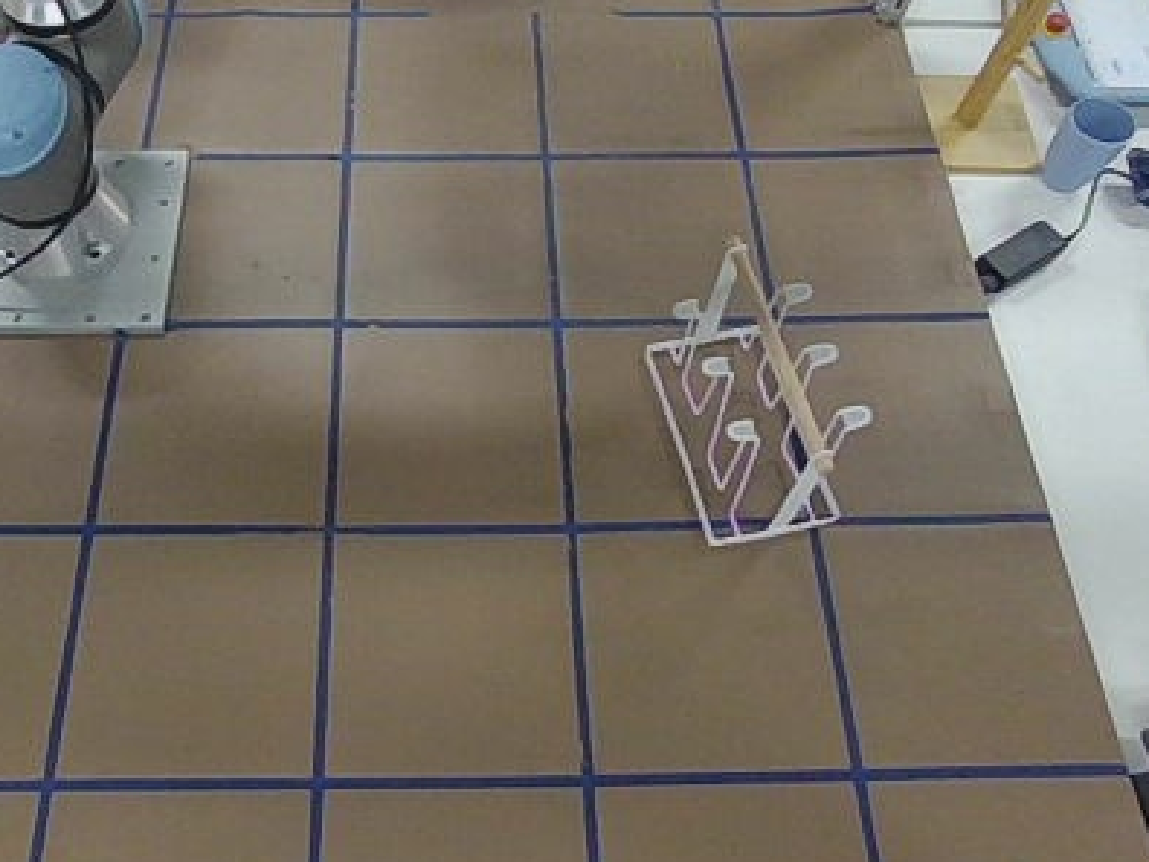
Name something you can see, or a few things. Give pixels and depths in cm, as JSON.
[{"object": "blue cup on desk", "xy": [1098, 126], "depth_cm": 131.4}, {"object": "white wire cup rack", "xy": [738, 393], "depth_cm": 113.6}, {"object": "wooden mug tree stand", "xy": [996, 117], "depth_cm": 140.2}, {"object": "black power adapter", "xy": [1037, 245], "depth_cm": 130.0}]
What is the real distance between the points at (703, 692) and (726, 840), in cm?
12.5
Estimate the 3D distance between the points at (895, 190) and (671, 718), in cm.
69.0
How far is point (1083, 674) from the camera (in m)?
0.99
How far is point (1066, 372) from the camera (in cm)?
123.1
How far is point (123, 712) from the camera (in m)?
0.98
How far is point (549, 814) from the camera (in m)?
0.93
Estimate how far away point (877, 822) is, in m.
0.93
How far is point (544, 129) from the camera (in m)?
1.32
